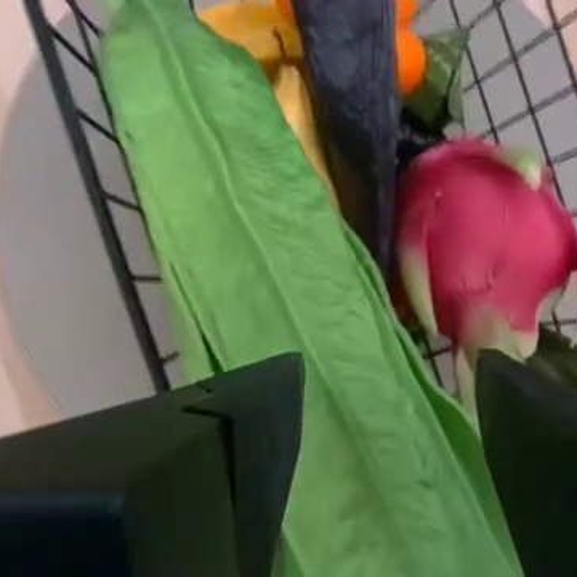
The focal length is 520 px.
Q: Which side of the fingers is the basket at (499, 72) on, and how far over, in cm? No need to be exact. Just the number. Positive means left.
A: -11
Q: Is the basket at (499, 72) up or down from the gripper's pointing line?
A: up
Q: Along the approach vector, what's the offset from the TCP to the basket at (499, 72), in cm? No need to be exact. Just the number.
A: 28
